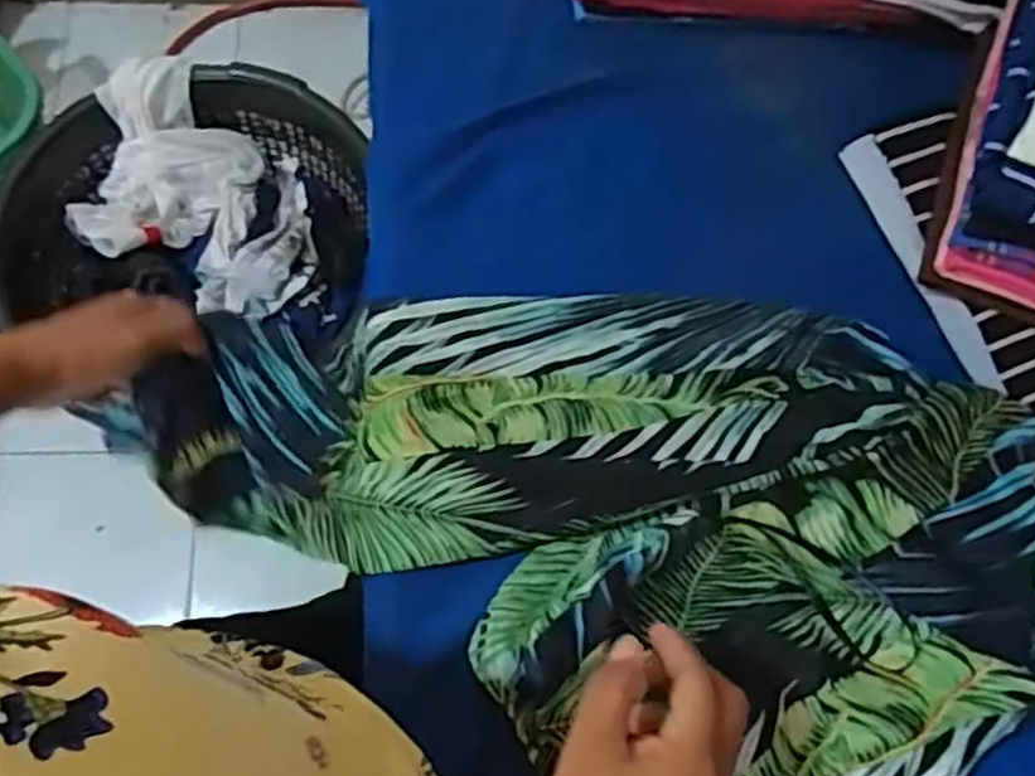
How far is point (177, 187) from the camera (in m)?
1.069
